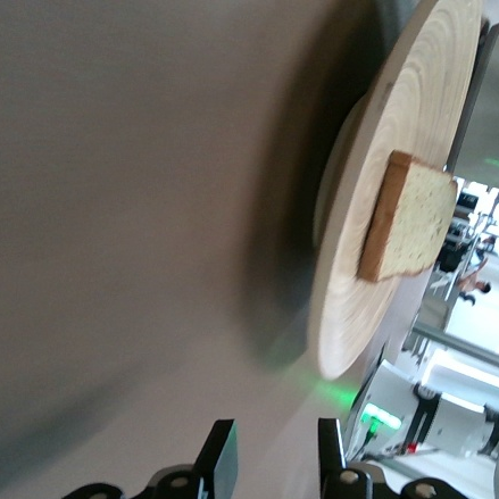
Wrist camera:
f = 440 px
How much should the end effector move right or left, up or down, and forward or back to get to the bread @ [417, 196]?
Answer:
The arm brings its fingertips to the bread @ [417, 196] by translating the gripper 0.093 m right, 0.108 m up and 0.172 m forward.
